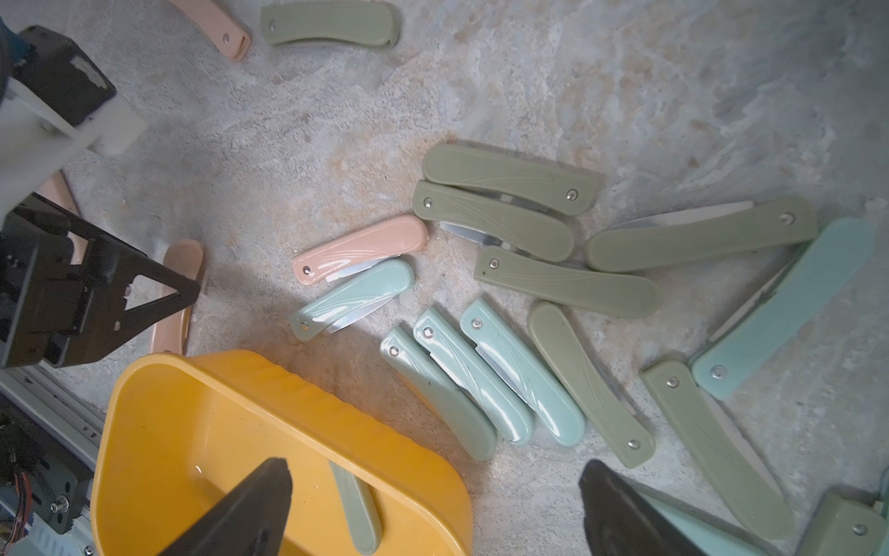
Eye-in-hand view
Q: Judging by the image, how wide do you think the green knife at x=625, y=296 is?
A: 2.1 centimeters
